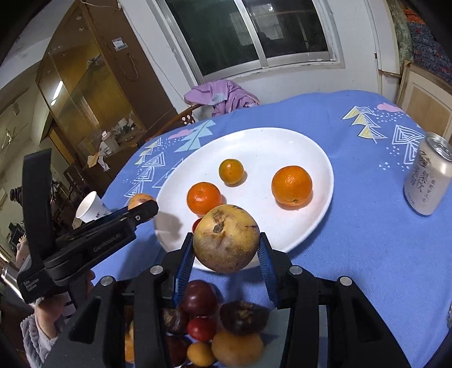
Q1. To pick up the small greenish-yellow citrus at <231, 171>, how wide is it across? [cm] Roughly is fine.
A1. 4 centimetres

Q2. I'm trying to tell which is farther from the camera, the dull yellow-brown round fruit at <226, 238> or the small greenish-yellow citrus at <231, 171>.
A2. the small greenish-yellow citrus

